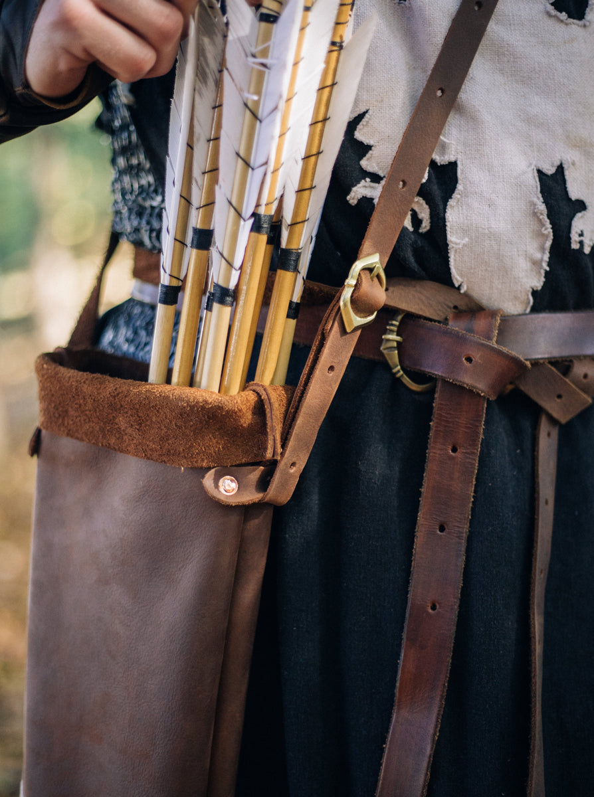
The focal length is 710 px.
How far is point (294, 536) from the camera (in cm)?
41.6
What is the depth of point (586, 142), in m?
0.418
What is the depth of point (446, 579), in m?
0.405
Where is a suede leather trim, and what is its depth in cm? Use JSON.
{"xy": [155, 414], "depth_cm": 37.9}
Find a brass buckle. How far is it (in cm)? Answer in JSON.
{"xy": [395, 358], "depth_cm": 42.3}
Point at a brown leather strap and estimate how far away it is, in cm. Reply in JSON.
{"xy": [307, 403], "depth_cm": 38.8}
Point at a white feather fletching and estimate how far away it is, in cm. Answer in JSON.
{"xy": [178, 143], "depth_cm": 38.7}
